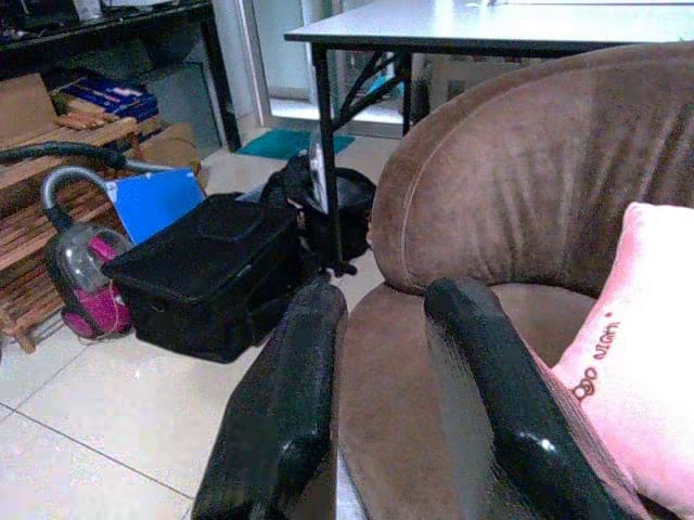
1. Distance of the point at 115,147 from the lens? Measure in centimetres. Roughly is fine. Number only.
139
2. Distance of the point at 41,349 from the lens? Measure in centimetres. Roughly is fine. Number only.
124
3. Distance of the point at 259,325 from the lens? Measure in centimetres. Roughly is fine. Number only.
115
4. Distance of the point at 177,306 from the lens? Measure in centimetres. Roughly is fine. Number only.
104
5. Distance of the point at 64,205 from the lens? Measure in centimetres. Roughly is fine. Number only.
129
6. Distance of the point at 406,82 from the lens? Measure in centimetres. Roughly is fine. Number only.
147
